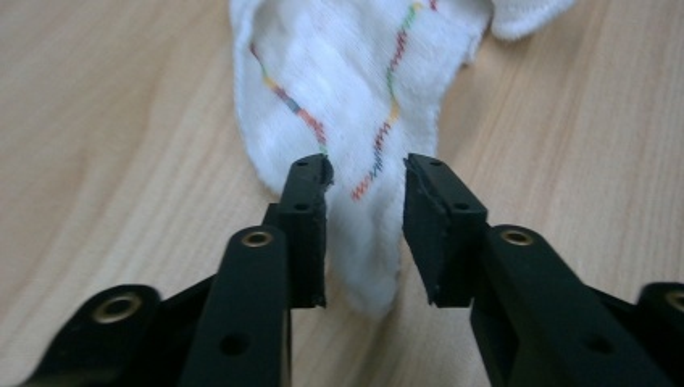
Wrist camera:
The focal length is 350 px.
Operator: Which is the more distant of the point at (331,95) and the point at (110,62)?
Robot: the point at (110,62)
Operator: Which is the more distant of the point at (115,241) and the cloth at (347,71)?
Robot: the cloth at (347,71)
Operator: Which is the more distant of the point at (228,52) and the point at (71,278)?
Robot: the point at (228,52)
